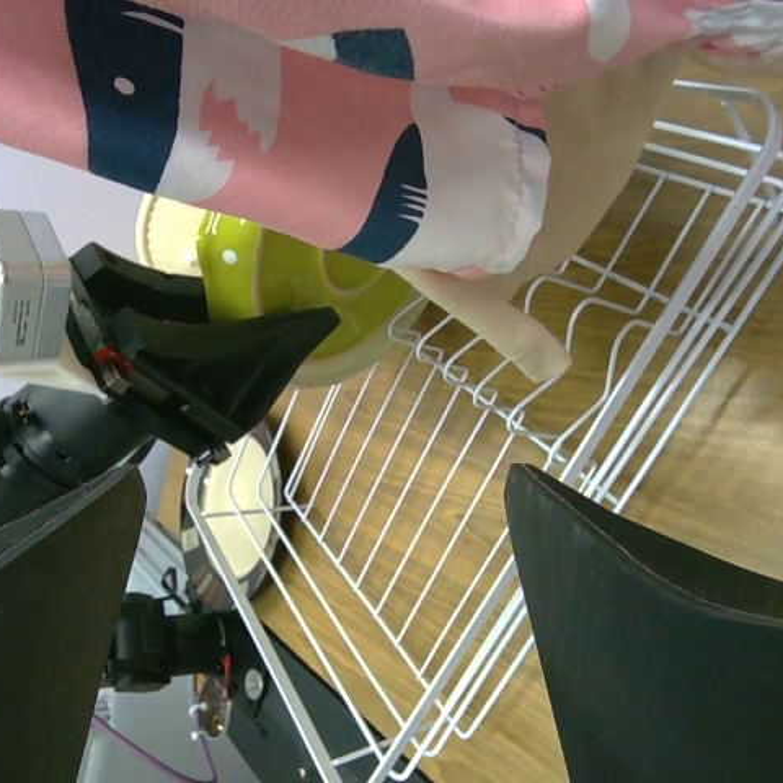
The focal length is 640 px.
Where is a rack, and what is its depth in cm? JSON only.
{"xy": [398, 579], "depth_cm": 50.3}
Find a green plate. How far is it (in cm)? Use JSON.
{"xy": [256, 269], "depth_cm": 29.4}
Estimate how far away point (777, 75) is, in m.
0.337
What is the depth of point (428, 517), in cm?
48.8
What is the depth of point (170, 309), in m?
0.305
